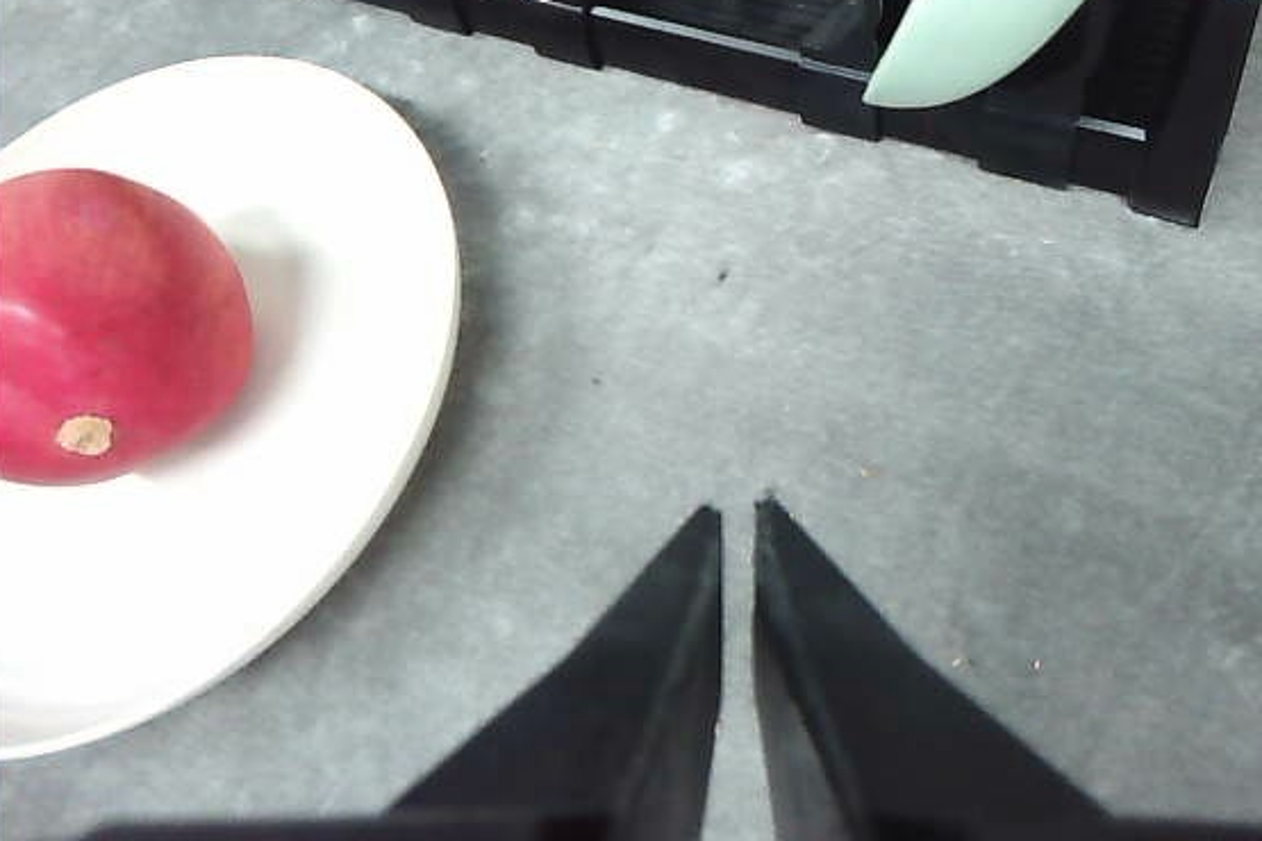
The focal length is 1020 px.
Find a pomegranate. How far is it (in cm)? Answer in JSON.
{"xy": [101, 330], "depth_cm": 23.5}
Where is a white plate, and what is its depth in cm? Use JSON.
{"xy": [328, 433], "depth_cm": 27.8}
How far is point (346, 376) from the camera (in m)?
0.285
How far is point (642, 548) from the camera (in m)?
0.241
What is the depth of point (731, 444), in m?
0.248
